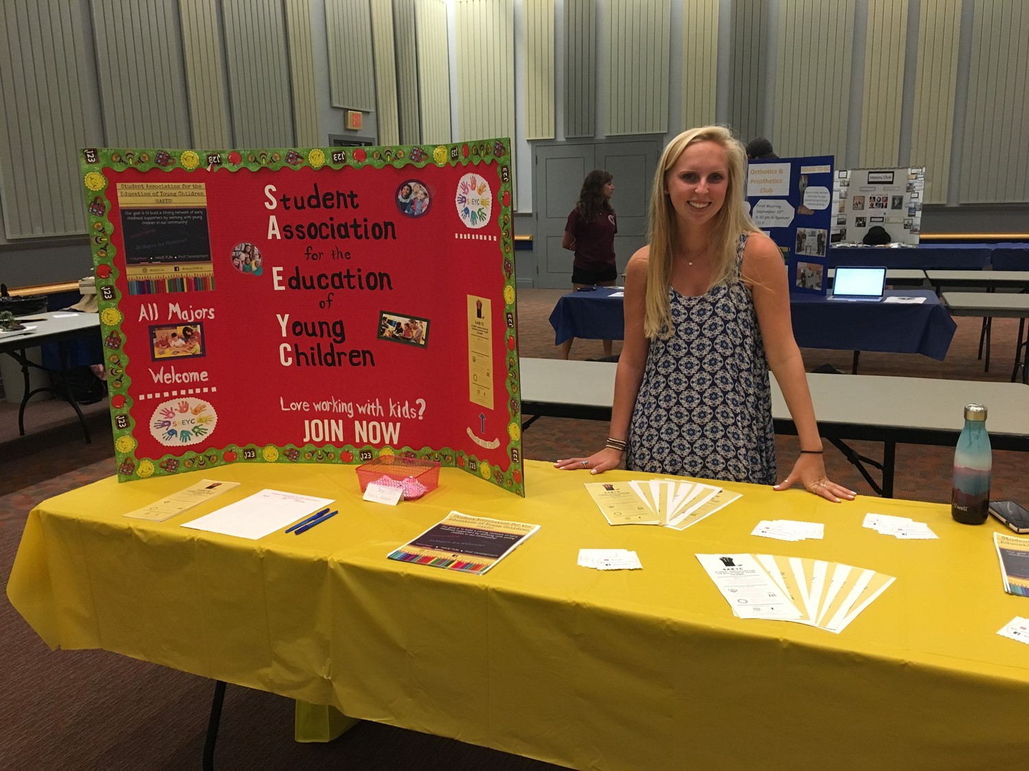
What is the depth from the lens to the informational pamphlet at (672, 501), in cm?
165.0
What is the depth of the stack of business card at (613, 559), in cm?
136.6
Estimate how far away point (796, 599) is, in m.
1.25
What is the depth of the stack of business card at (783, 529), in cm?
147.9
